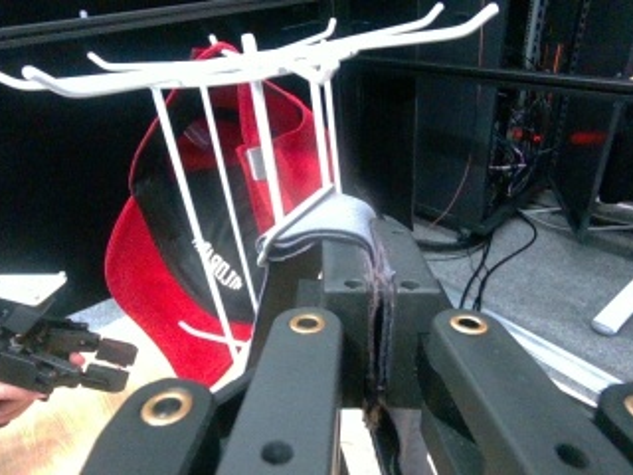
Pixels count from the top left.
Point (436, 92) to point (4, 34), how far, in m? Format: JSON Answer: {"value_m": 1.32}
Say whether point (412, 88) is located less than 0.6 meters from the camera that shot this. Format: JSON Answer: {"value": false}
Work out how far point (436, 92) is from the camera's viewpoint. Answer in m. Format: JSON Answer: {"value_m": 1.62}
